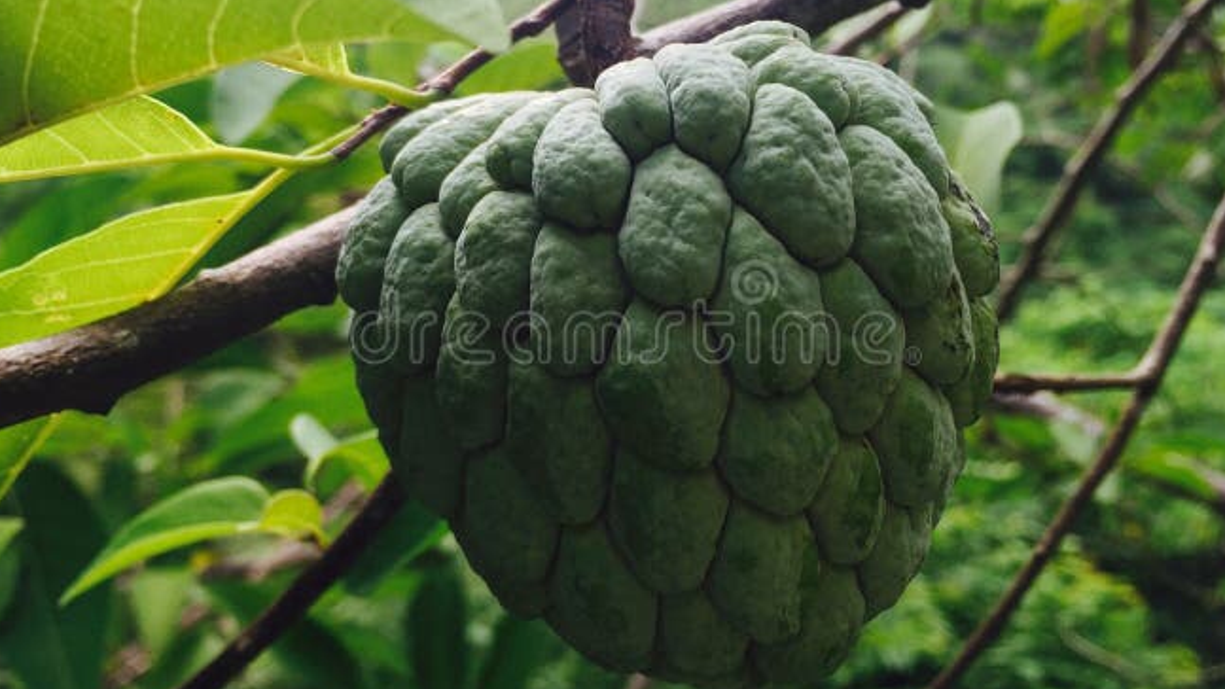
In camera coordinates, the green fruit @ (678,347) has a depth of 16 centimeters.
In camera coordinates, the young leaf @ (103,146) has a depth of 17 centimeters.
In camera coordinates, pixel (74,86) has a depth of 15 centimeters.
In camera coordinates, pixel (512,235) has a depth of 17 centimeters.
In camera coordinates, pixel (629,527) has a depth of 16 centimeters.
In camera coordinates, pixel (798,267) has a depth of 16 centimeters.
